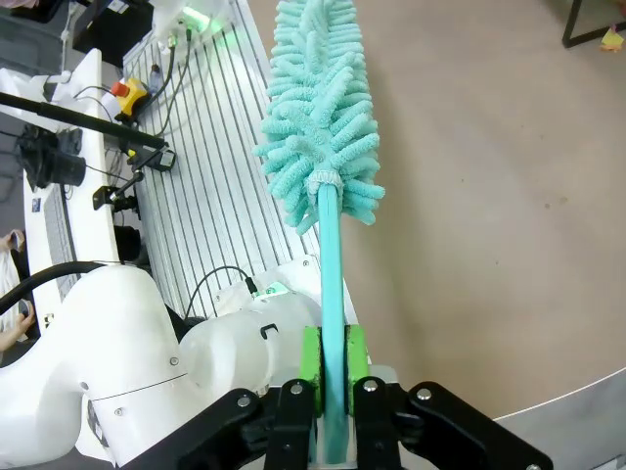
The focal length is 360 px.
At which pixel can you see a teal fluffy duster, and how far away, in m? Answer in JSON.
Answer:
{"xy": [318, 128], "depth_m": 0.163}

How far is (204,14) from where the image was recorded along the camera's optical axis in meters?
0.759

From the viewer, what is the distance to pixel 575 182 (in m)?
0.297

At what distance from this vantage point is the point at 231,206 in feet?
2.332

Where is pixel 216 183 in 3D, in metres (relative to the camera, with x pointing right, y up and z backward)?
(-0.182, 0.129, -0.730)

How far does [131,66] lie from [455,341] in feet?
3.874

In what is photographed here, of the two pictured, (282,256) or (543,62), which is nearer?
(543,62)

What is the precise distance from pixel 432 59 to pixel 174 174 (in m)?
0.624

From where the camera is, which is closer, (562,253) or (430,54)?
(562,253)

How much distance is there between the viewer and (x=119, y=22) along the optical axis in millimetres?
1627

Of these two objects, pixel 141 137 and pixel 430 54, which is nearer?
pixel 430 54

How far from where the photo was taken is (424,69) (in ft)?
1.281

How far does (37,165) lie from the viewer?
0.808m

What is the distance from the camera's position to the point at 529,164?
327mm

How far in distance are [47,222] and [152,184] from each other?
42.6 cm

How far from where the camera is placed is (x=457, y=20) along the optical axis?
0.363 metres

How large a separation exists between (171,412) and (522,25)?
22.41 inches

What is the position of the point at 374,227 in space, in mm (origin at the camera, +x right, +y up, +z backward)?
(86, 21, -428)
